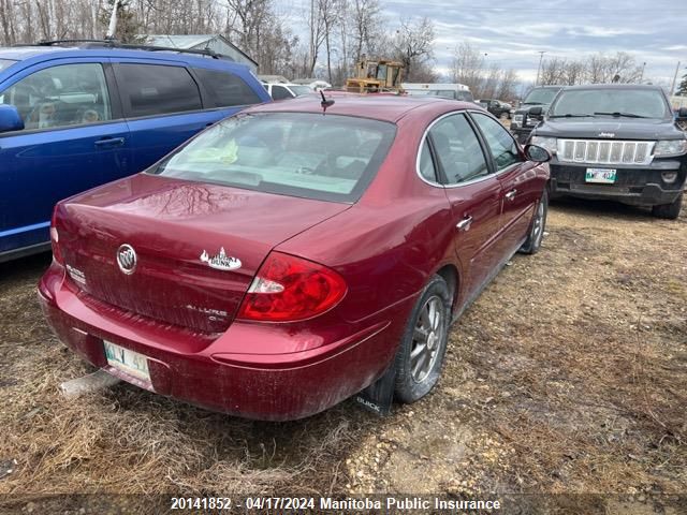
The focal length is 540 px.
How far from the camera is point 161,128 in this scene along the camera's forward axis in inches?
183

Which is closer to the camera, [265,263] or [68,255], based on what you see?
[265,263]

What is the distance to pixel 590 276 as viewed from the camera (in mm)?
4914

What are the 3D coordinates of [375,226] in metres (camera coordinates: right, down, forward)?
(0.13, -0.13, 2.21)

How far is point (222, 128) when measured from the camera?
3.22m

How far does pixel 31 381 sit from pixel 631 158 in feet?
22.4

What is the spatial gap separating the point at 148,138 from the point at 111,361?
8.99 feet

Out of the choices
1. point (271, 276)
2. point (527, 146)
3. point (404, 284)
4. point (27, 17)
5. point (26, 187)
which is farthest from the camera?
point (27, 17)

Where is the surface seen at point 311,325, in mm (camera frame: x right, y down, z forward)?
(-116, 250, 1975)

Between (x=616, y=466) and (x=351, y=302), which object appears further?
(x=616, y=466)

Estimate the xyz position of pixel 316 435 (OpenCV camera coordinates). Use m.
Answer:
(-0.13, 0.82, 2.50)

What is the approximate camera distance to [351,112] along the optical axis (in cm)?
298

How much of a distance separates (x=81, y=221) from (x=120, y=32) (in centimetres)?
2252

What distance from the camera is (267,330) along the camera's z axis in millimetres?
1967

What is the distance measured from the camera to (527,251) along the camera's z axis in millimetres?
5418

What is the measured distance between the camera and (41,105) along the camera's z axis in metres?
3.94

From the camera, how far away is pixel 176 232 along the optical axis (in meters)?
2.06

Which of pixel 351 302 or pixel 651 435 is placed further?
pixel 651 435

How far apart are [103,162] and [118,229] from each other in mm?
2316

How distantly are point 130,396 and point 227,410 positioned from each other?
35.9 inches

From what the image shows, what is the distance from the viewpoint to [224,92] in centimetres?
549

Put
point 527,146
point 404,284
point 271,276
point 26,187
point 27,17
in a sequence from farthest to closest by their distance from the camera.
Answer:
point 27,17 → point 527,146 → point 26,187 → point 404,284 → point 271,276

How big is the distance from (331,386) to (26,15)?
38045 millimetres
